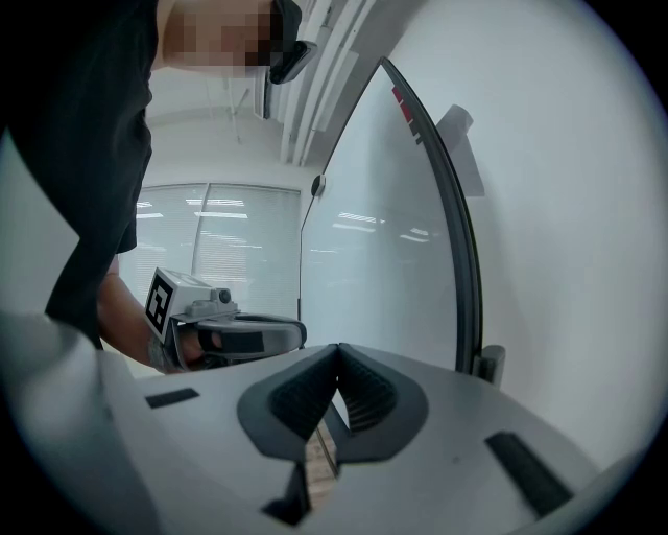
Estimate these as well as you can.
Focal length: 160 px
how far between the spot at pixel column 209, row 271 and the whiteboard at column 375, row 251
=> 62.1 inches
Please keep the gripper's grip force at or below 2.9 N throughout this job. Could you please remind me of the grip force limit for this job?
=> The grip force limit is 2.9 N.
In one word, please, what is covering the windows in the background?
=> Blinds
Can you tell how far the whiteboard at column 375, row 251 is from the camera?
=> 10.3 inches
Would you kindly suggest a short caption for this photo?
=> Gripper's view of a person in a bright room
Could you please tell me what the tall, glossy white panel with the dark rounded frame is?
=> It is a whiteboard.
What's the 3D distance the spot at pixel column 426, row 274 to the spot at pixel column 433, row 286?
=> 0.7 inches
